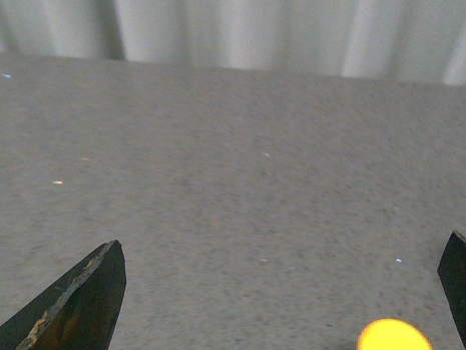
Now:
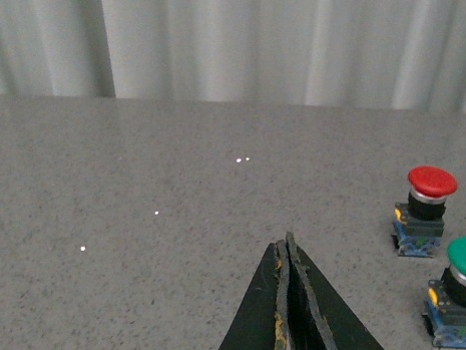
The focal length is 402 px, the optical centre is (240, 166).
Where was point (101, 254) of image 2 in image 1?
hidden
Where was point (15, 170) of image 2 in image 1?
[15, 160]
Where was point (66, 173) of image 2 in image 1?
[72, 166]
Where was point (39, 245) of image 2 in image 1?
[41, 267]
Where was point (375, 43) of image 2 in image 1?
[432, 7]
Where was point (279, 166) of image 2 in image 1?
[312, 164]
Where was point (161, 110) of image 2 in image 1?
[178, 79]
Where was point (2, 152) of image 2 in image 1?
[1, 134]
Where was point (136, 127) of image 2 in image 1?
[150, 103]
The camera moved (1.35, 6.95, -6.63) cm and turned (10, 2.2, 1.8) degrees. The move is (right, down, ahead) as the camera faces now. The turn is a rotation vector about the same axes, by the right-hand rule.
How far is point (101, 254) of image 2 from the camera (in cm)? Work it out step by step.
Same point in image 1: hidden, so can't triangulate
Depth ≈ 35.4 cm
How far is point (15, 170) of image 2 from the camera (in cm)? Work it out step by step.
Same point in image 1: (15, 160)
Lens distortion: small
Without the rotation = (15, 160) rotated by (-10, -2.2, -1.8) degrees = (-8, 239)
Shift in y = 239 − 170 = 69 px
Pixels from centre = 239 − 166 = 73 px
Depth = (focal length × move down − pixels from centre × move ahead) / shift = (402 × 6.95 − 73 × (-6.63)) / 69 = (2793.9 − (-483.99)) / 69 = 3277.89 / 69 = 47.5 cm
